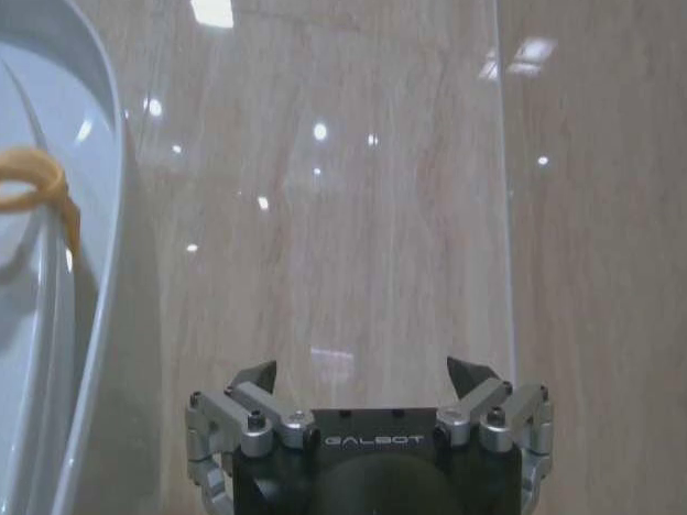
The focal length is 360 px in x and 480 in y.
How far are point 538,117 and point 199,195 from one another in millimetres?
400

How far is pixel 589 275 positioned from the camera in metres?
0.307

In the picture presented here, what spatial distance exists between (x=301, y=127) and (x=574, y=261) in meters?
0.327

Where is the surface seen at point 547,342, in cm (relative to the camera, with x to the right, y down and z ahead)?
(20.7, 6.5, 35.5)

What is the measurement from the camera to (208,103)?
46.0 cm

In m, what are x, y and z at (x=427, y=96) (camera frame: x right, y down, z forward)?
(0.116, -0.164, 0.487)

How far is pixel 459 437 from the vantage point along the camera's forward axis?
12.7 centimetres

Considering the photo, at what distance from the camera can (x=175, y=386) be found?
1.234ft

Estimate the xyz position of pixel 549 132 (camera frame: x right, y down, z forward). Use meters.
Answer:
(0.224, -0.101, 0.382)

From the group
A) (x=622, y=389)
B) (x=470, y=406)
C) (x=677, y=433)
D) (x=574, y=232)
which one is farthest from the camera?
(x=574, y=232)

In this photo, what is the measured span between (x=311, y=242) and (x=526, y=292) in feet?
0.819

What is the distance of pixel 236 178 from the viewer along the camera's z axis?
17.24 inches

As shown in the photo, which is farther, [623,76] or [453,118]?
[453,118]

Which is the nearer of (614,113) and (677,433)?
(677,433)

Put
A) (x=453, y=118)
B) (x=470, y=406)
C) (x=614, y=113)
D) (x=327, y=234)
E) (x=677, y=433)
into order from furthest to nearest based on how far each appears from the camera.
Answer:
(x=453, y=118)
(x=327, y=234)
(x=614, y=113)
(x=677, y=433)
(x=470, y=406)

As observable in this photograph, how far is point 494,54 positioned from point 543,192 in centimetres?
20.9

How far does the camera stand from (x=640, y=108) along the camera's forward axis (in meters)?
0.272

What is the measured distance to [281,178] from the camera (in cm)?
44.2

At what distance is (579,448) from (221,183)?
420 millimetres

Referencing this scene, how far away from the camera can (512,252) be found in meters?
0.433

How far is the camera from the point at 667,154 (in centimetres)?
24.7

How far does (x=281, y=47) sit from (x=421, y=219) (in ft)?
0.845

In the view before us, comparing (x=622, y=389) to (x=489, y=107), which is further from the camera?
(x=489, y=107)
